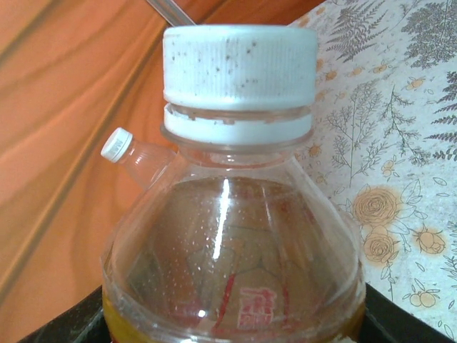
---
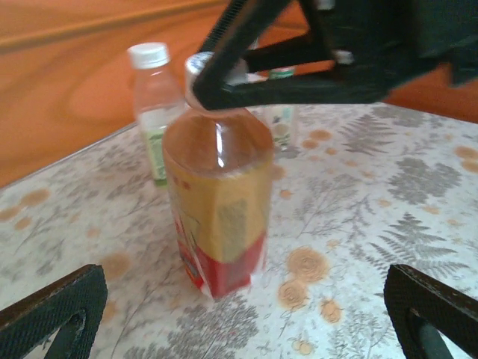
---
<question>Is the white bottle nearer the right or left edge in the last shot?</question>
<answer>Left</answer>
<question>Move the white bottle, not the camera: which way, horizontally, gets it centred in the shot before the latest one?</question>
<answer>Right</answer>
